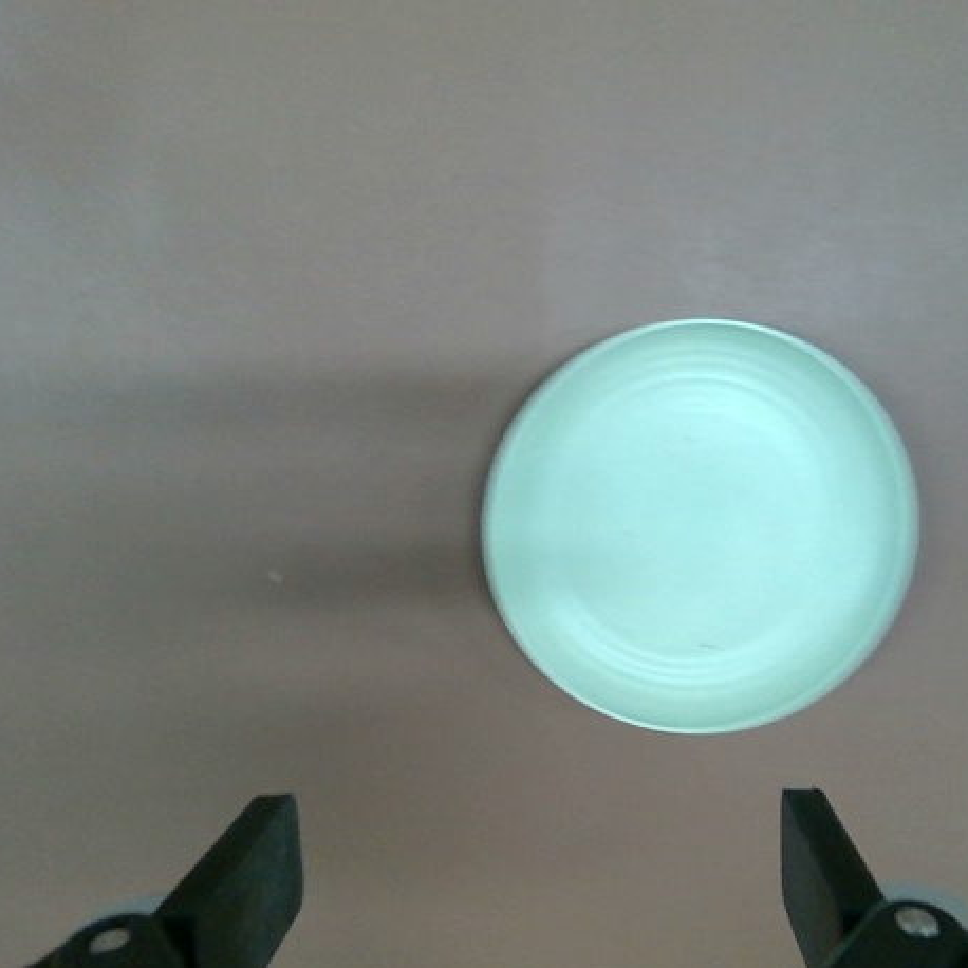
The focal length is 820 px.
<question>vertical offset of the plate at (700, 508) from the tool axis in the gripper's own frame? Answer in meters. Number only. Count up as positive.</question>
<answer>0.028</answer>
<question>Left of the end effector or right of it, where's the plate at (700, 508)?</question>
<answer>right</answer>
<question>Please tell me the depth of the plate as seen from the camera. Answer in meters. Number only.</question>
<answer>0.446</answer>
